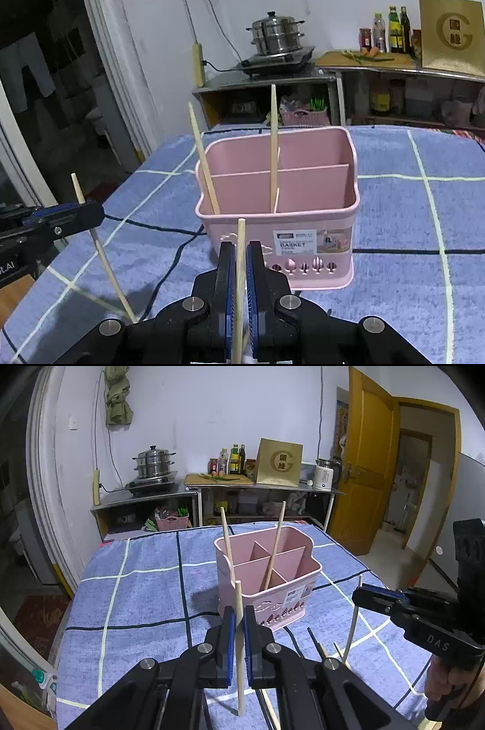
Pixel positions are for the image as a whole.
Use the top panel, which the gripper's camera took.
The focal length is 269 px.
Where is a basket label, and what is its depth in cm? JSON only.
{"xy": [311, 242], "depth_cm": 22.8}
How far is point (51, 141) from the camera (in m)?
2.651
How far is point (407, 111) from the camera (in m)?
1.183
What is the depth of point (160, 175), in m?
0.563
